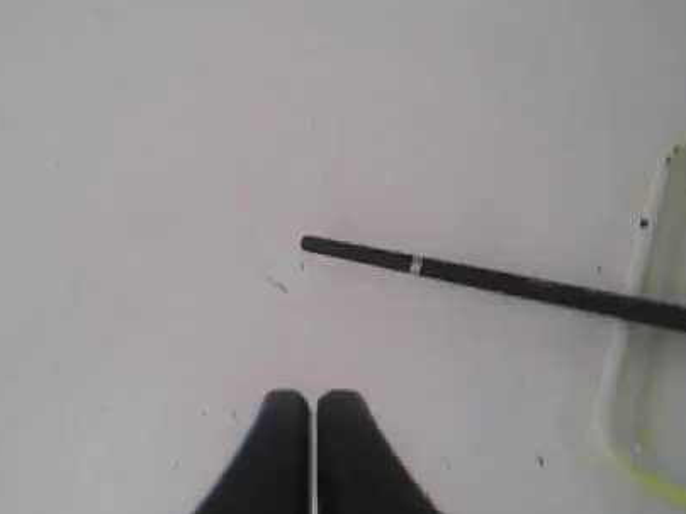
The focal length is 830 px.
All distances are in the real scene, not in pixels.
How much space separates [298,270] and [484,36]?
7.08 inches

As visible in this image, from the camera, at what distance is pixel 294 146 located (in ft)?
1.50

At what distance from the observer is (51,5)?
514 mm

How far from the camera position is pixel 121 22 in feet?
1.66

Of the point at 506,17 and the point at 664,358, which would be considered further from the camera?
the point at 506,17

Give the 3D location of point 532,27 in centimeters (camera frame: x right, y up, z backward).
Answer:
(10.9, 13.2, -48.4)

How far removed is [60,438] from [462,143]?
254 mm

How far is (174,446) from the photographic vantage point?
1.280 feet

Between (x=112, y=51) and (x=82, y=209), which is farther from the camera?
(x=112, y=51)

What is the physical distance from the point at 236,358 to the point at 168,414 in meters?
0.04

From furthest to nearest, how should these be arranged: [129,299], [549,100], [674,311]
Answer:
[549,100]
[129,299]
[674,311]

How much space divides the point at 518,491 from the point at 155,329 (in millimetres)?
187

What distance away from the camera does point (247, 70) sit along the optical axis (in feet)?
1.58

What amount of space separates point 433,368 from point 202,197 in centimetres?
15.4

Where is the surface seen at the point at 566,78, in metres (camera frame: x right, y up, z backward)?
(0.123, 0.099, -0.468)

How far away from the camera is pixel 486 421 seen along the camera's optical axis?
387 millimetres

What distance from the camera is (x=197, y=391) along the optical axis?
0.40 meters

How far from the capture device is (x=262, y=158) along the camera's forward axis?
456 millimetres

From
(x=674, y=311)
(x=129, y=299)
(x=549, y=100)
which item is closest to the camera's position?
(x=674, y=311)

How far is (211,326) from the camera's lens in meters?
0.41

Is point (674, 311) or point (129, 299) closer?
point (674, 311)

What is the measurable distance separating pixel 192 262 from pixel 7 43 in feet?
0.65

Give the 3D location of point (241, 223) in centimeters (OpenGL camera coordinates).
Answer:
(-5.4, 1.8, -43.9)
